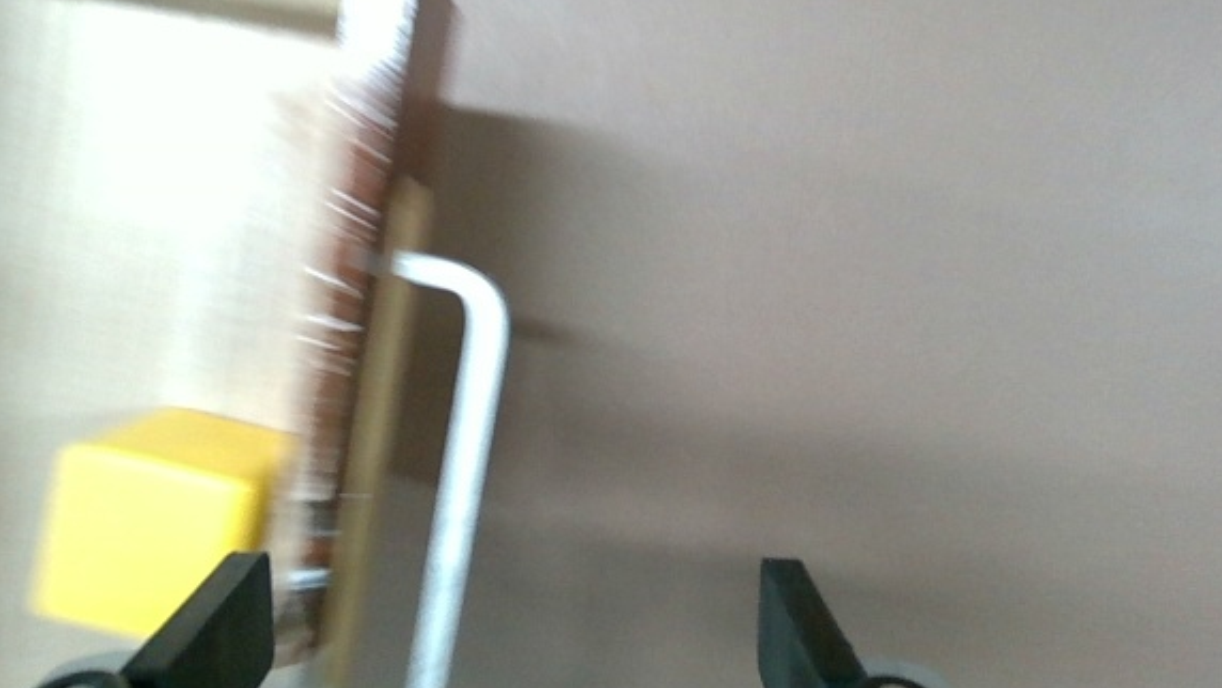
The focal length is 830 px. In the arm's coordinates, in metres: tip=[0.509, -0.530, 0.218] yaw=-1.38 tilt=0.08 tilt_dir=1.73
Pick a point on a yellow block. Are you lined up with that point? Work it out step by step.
Yellow block: pixel (148, 516)
Going straight down, the gripper lands at: (586, 355)
Offset right in the image ≈ -0.109 m
Offset up in the image ≈ -0.011 m
Image right, in the arm's axes = (cos(yaw), sin(yaw)) = (cos(-1.38), sin(-1.38)) = (0.190, -0.982)
Image up, in the arm's axes = (-sin(yaw), cos(yaw)) = (0.982, 0.190)
Move = offset right × image right + offset up × image up = -0.109 × (0.190, -0.982) + (-0.011) × (0.982, 0.190) = (-0.032, 0.105) m
Goal = tip + move = (0.509, -0.530) + (-0.032, 0.105) = (0.477, -0.425) m
Distance to move = √((-0.032)² + 0.105²) = 0.110 m
Lined up (within 0.02 m)? 0.110 ≥ 0.02, so no
